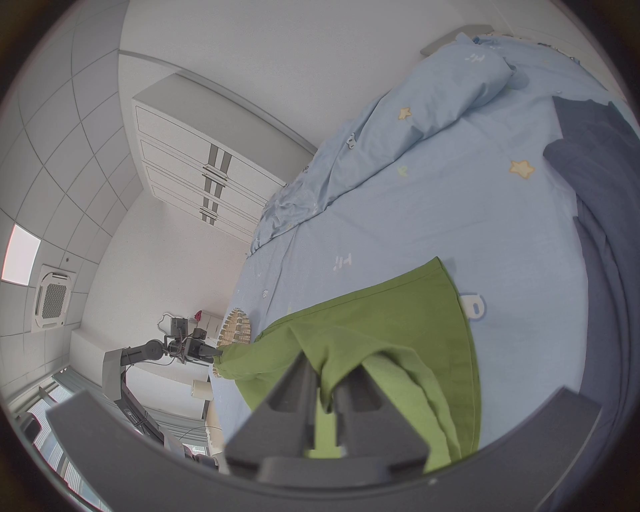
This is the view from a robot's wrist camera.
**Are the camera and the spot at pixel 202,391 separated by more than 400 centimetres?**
no

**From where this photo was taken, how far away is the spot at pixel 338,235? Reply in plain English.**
Depth: 40.8 centimetres.

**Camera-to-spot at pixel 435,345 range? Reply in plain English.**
The camera is 14.6 centimetres from the spot at pixel 435,345.

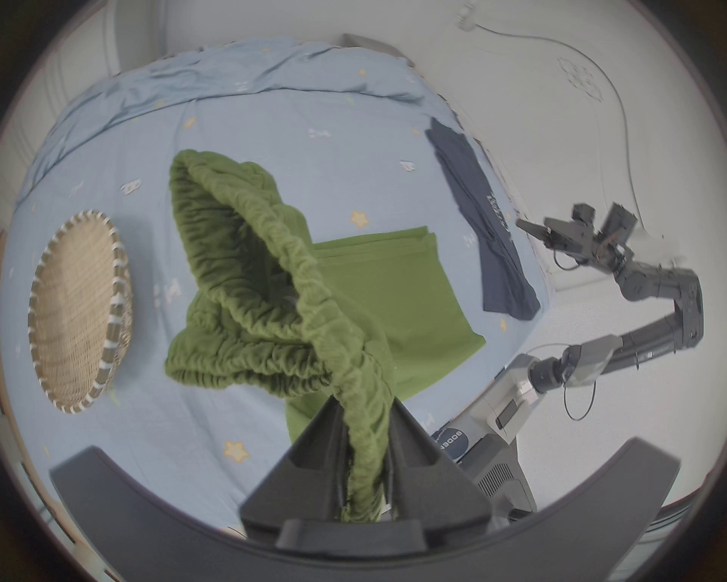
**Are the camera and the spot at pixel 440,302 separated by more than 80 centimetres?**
no

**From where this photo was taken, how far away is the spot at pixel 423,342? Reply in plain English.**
Depth: 32.5 centimetres.

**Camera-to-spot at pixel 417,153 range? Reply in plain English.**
The camera is 47.4 centimetres from the spot at pixel 417,153.

